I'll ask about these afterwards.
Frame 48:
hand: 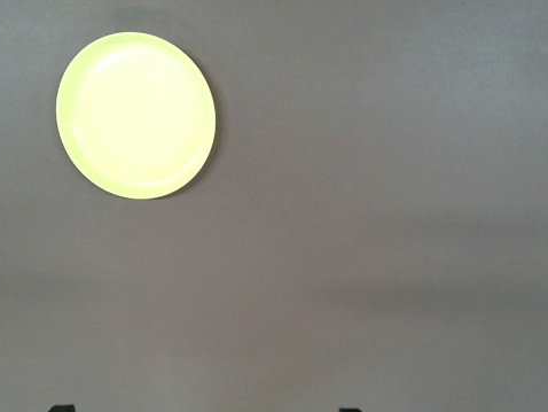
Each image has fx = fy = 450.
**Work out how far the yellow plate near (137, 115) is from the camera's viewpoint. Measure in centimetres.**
52.4

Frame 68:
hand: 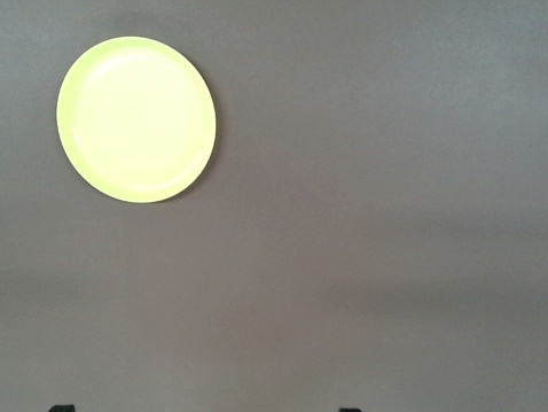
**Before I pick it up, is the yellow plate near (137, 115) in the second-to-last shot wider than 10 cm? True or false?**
True

